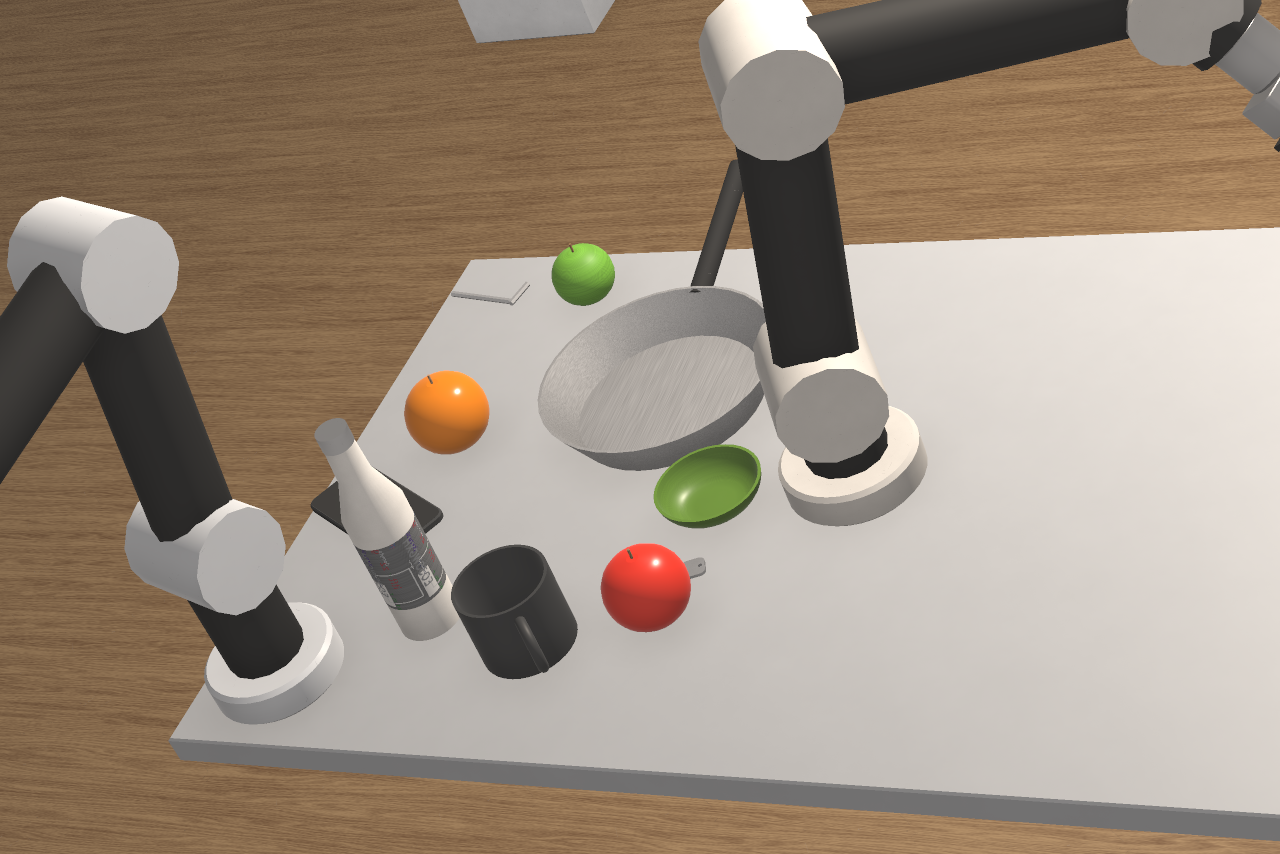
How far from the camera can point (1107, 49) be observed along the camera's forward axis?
3999mm

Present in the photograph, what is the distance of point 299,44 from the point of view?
493.1cm

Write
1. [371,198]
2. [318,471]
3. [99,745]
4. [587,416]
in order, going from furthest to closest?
[371,198], [318,471], [99,745], [587,416]

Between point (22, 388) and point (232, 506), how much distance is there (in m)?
0.258

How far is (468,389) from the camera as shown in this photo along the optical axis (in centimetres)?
255.2

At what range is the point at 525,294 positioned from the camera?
276.0 centimetres

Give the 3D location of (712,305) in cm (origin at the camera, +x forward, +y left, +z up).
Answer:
(257.8, -7.1, 11.8)

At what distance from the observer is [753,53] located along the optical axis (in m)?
2.039

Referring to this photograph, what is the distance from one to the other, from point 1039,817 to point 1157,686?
0.140 metres

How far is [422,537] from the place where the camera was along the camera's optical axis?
2344mm

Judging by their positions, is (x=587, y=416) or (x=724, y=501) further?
(x=587, y=416)

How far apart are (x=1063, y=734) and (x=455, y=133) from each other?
2626 millimetres

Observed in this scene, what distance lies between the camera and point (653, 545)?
227.4cm

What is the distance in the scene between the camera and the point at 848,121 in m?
4.092

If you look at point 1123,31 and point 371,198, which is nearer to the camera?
point 1123,31

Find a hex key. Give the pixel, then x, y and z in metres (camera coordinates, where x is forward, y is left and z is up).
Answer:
[493,298], at (2.765, 0.153, 0.134)

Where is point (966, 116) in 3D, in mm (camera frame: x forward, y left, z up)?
(3991, -492, 468)

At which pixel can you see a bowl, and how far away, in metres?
[708, 486], 2.410 metres

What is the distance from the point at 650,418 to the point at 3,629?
64.43 inches
